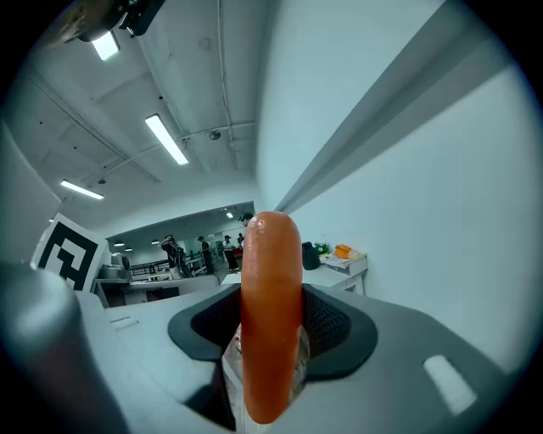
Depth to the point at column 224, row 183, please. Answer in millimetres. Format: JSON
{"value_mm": 3315}
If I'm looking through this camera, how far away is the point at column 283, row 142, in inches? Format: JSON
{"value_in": 42.9}
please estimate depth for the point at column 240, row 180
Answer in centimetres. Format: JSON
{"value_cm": 339.5}
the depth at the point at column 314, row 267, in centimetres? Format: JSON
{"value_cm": 94.9}
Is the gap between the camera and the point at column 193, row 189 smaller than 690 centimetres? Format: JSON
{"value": true}
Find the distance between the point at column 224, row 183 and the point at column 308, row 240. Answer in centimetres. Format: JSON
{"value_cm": 282.6}
